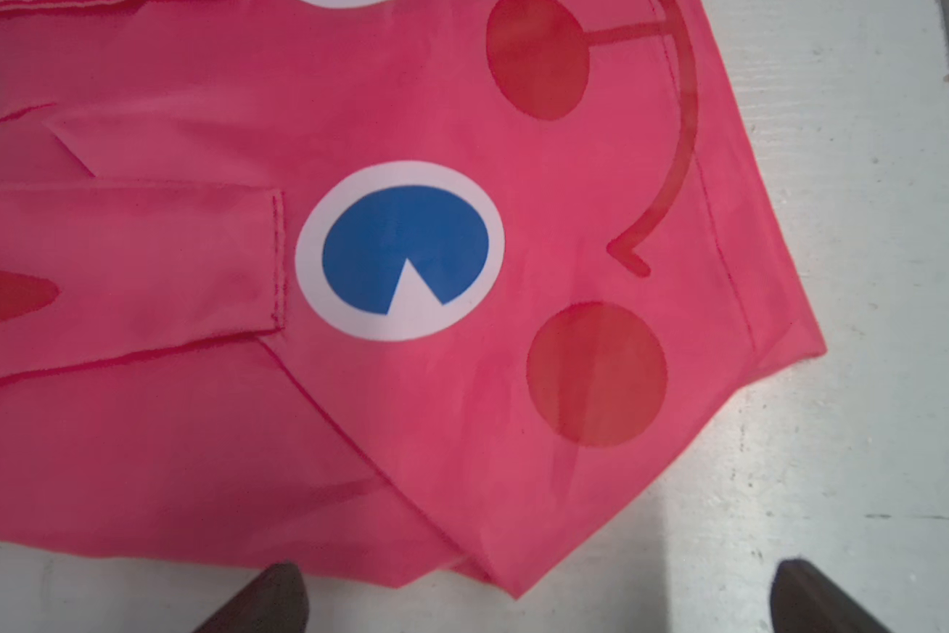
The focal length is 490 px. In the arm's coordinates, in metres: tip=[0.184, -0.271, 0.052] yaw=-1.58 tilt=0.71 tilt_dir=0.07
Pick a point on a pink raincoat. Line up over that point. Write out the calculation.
Pink raincoat: at (416, 117)
Spot straight below the gripper: (504, 516)
Error right in the picture ≈ -0.027 m
Error up in the picture ≈ 0.110 m
Picture right, in the arm's axes = (cos(yaw), sin(yaw)) = (cos(-1.58), sin(-1.58)) = (-0.009, -1.000)
Picture up, in the arm's axes = (-sin(yaw), cos(yaw)) = (1.000, -0.009)
Move = error right × picture right + error up × picture up = -0.027 × (-0.009, -1.000) + 0.110 × (1.000, -0.009) = (0.110, 0.026) m
Goal = tip + move = (0.184, -0.271) + (0.110, 0.026) = (0.294, -0.245) m
Length of the move = √(0.110² + 0.026²) = 0.113 m
Lined up already (within 0.02 m)? 0.113 ≥ 0.02, so no
